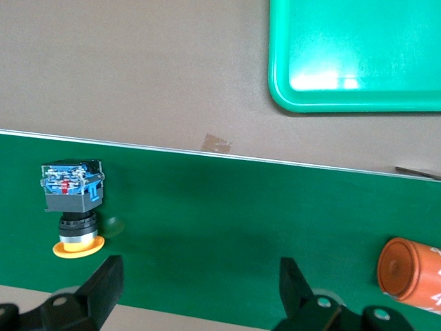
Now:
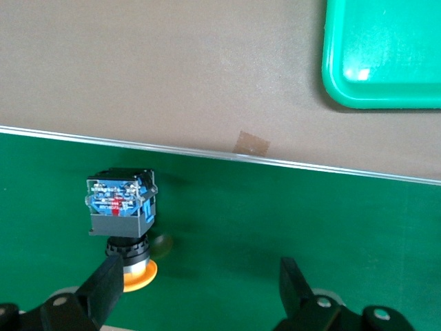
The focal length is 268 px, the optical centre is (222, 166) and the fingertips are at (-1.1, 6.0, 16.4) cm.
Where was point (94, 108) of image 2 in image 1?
[82, 115]
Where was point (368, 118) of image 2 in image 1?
[313, 121]
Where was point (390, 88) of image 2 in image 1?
[327, 95]
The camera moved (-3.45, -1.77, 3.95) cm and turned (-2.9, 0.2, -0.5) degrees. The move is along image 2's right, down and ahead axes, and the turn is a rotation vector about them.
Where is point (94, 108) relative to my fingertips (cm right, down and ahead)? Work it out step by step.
Match in image 1: (82, 115)
Lens distortion: small
Without the rotation = (82, 115) rotated by (2.9, -0.2, 0.5) degrees = (80, 99)
Shift in x = 80 - 94 = -14 px
Pixels from centre = 80 - 222 = -142 px
Depth = (focal length · move right - pixels from centre · move ahead) / shift = (268 · (-3.45) - (-142) · 3.95) / (-14) = (-924.6 - (-560.9)) / (-14) = -363.7 / (-14) = 26.0 cm
Right of the camera ≈ -12.6 cm
Down from the camera ≈ -5.7 cm
Offset = (right, down, depth) - fingertips = (-12.6, -5.7, 26.0) - (-1.1, 6.0, 16.4) = (-11.5, -11.7, 9.6) cm
Is that point where the fingertips would close? no
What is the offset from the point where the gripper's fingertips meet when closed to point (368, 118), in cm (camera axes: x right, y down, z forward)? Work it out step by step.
Match in image 1: (313, 121)
Lens distortion: small
Without the rotation = (313, 121) rotated by (2.9, -0.2, 0.5) degrees = (313, 108)
Shift in x = 313 - 368 = -55 px
Pixels from centre = 313 - 222 = 91 px
Depth = (focal length · move right - pixels from centre · move ahead) / shift = (268 · (-3.45) - 91 · 3.95) / (-55) = (-924.6 - 359.45) / (-55) = -1284.05 / (-55) = 23.3 cm
Right of the camera = (x - centre x) · depth / focal length = (368 - 222) · 23.3 / 268 = 12.7 cm
Down from the camera = (y - centre y) · depth / focal length = (118 - 166) · 23.3 / 268 = -4.2 cm
Offset = (right, down, depth) - fingertips = (12.7, -4.2, 23.3) - (-1.1, 6.0, 16.4) = (13.8, -10.2, 6.9) cm
Is that point where the fingertips would close? no
